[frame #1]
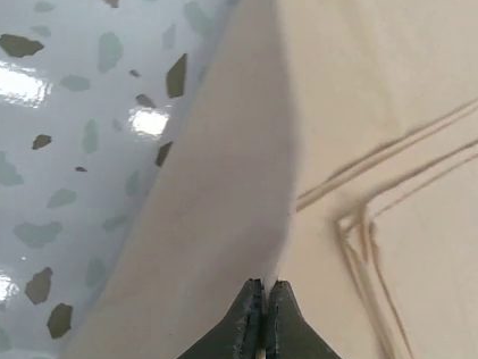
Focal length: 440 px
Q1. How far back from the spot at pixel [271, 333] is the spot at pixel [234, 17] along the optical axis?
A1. 7.0 in

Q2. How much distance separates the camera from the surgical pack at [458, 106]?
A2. 13.5 in

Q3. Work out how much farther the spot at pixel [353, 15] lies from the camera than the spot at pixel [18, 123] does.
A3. 2.4 in

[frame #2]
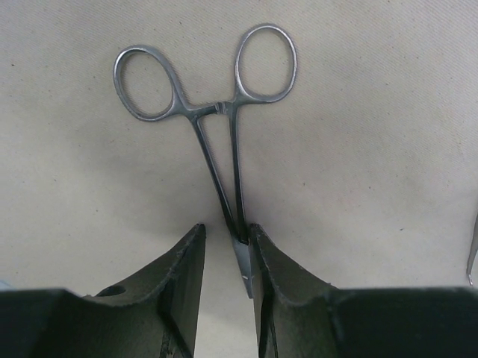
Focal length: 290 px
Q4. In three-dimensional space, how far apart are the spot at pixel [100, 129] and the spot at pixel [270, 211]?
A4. 3.3 in

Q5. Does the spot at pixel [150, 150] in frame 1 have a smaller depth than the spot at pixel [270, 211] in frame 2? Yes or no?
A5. No

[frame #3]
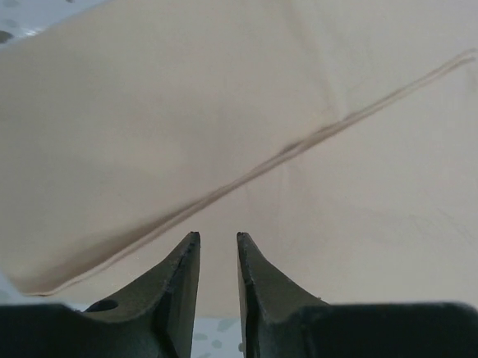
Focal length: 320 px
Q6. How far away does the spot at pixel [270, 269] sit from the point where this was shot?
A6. 4.0 in

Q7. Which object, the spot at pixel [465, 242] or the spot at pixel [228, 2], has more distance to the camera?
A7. The spot at pixel [465, 242]

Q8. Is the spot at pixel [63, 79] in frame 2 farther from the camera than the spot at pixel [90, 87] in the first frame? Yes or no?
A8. No

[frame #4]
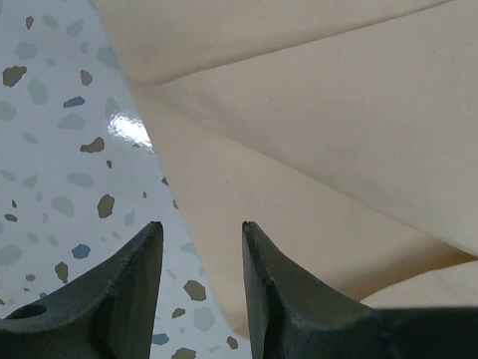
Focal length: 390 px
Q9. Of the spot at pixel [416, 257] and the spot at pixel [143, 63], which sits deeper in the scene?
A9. The spot at pixel [416, 257]

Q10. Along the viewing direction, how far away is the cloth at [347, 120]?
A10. 10.5 in

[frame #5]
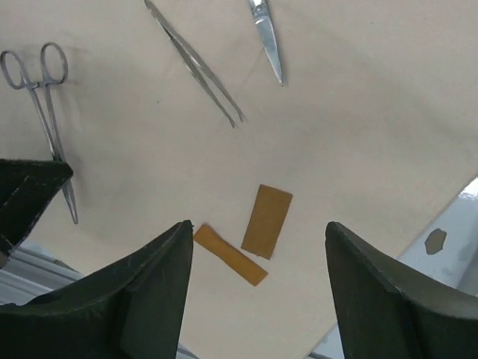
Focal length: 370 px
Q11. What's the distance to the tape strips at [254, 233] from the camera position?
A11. 11.2 in

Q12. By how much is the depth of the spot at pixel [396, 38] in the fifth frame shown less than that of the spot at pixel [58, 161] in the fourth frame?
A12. 2.8 in

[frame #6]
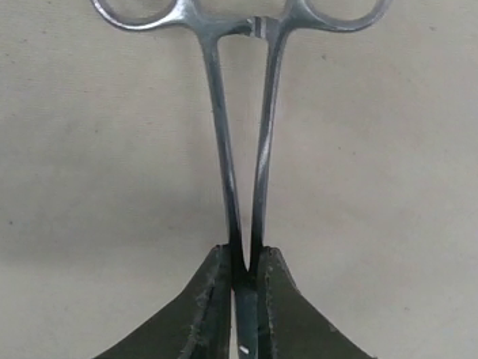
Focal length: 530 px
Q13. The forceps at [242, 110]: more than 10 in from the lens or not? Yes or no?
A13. No

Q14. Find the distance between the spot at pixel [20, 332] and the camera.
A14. 6.8 in

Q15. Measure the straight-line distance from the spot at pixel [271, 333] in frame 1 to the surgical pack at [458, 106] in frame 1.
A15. 12.3 in

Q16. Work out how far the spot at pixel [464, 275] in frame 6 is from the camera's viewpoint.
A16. 7.3 in

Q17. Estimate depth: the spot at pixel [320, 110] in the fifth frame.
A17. 9.4 in

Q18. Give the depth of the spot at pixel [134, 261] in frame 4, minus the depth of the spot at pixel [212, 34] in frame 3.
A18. -5.4 in

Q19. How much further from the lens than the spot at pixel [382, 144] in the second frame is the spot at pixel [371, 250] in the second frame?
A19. 1.1 in

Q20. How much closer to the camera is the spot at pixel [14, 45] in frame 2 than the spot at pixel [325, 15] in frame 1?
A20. 7.3 in

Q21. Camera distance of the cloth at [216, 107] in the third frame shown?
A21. 9.9 in

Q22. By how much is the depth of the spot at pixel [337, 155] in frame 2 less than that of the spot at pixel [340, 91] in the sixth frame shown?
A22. 0.8 in

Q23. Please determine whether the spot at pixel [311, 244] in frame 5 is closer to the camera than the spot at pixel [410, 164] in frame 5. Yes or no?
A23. No

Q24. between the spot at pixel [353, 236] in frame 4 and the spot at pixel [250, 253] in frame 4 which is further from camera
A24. The spot at pixel [353, 236] in frame 4

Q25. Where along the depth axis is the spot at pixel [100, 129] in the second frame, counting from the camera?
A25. 4.8 in

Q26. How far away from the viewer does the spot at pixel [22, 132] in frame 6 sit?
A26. 5.7 in

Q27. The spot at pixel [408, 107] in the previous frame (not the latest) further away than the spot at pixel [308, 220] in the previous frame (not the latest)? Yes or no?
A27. No

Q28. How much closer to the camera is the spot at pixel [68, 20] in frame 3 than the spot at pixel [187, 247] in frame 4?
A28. 3.7 in

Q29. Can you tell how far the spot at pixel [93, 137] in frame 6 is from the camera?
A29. 5.8 in

